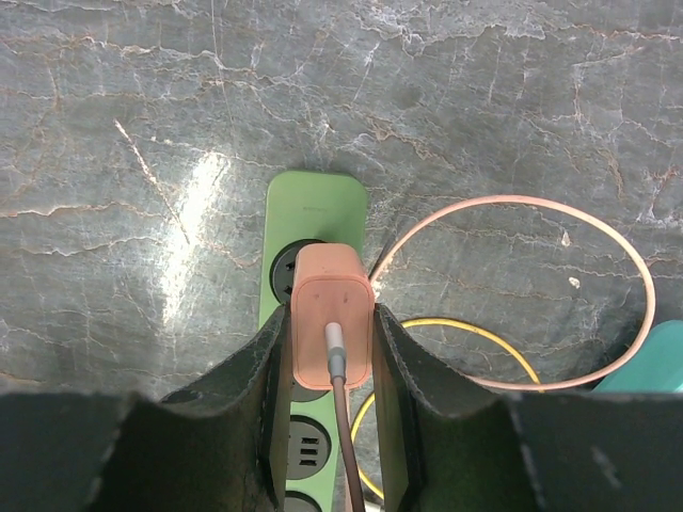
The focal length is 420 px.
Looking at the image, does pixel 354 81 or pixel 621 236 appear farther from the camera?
pixel 621 236

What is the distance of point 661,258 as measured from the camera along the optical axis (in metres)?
0.232

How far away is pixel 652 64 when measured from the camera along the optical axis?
209 millimetres

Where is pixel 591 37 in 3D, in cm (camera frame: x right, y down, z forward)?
(12.5, -10.9, 20.5)

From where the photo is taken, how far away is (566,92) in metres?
0.210

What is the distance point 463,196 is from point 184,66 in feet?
0.501

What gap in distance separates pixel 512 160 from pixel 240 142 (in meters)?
0.139

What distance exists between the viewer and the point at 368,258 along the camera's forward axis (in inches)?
8.78

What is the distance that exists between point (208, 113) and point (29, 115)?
85 mm

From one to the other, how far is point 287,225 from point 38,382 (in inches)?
6.69

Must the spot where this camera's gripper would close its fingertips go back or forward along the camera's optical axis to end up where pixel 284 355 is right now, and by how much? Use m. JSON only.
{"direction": "back", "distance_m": 0.051}

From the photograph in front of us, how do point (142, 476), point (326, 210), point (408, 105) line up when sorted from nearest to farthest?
point (142, 476) → point (326, 210) → point (408, 105)

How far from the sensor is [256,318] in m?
0.226

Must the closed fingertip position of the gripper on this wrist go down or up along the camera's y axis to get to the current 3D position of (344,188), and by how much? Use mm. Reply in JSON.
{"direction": "up", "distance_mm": 51}

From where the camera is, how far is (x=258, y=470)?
67 millimetres

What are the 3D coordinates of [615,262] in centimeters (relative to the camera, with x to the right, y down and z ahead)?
(15.4, 0.3, 23.1)

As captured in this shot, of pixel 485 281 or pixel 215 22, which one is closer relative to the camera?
pixel 215 22

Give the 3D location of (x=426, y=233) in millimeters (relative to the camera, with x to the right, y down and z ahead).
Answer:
(46, -13, 222)

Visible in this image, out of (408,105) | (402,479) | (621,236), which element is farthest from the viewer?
(621,236)

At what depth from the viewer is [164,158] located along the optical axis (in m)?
0.206

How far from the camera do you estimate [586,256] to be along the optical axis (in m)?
0.229

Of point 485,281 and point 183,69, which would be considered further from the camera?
point 485,281

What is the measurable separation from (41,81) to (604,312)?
0.318 meters

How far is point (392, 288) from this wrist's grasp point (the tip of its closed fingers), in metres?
0.084

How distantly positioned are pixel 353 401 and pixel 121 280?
0.144m

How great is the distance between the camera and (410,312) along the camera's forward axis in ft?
0.757

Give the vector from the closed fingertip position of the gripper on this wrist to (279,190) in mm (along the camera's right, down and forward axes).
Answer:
(-25, -50, 36)
